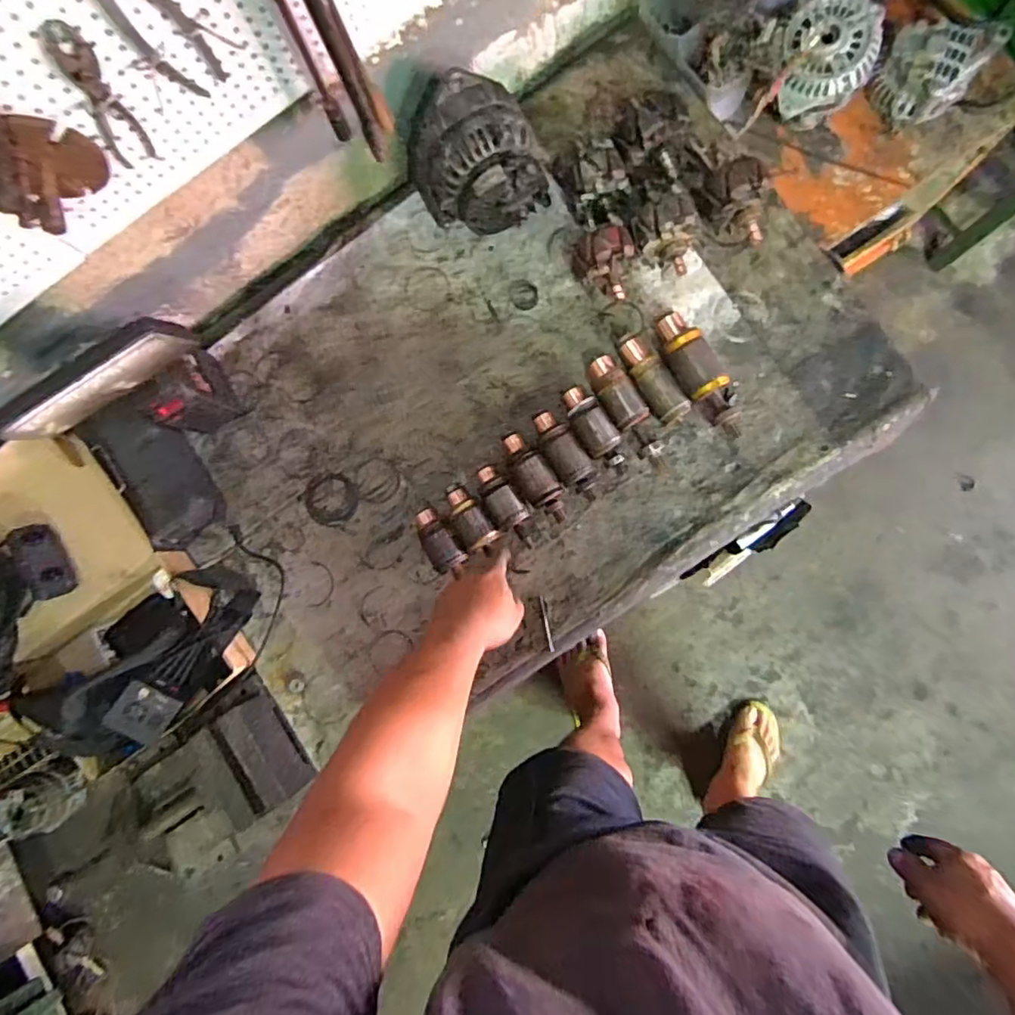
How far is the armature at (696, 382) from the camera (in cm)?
84.6
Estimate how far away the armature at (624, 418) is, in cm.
85.4
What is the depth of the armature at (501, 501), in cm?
86.7
